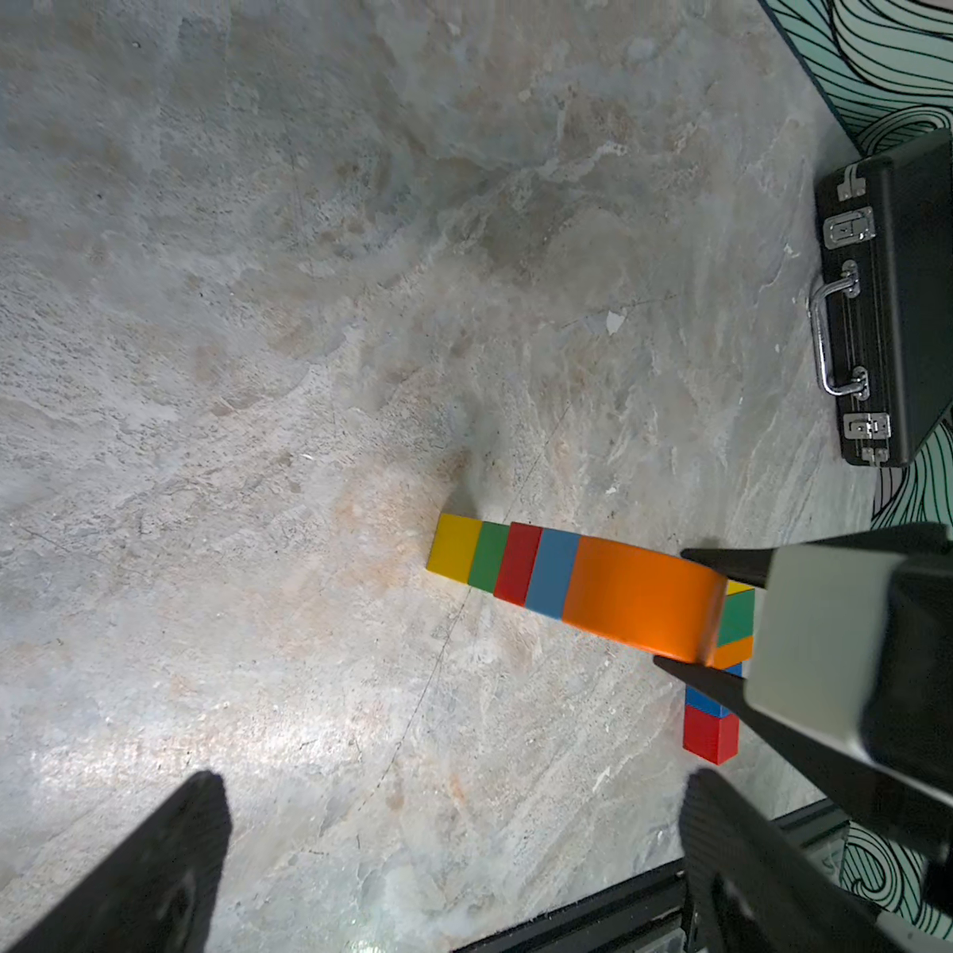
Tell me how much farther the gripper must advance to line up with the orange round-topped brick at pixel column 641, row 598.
8.8 centimetres
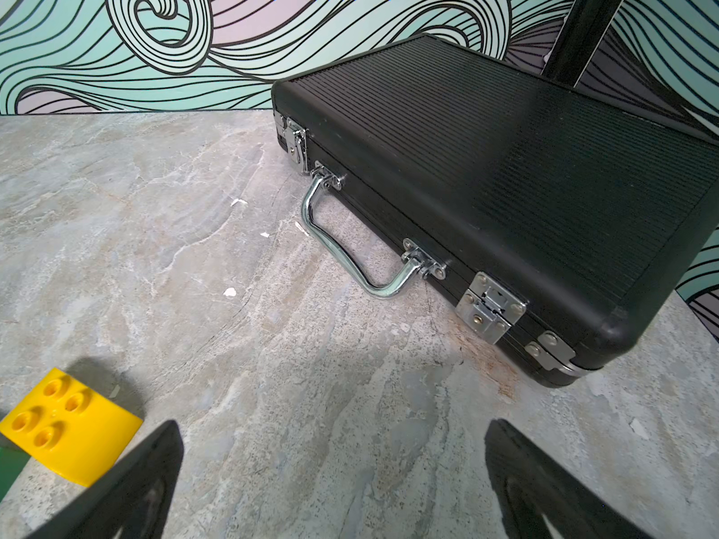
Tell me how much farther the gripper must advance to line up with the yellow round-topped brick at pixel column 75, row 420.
4.0 centimetres
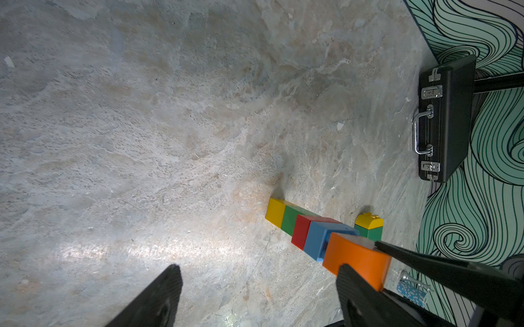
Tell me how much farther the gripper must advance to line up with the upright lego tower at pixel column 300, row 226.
9.4 centimetres
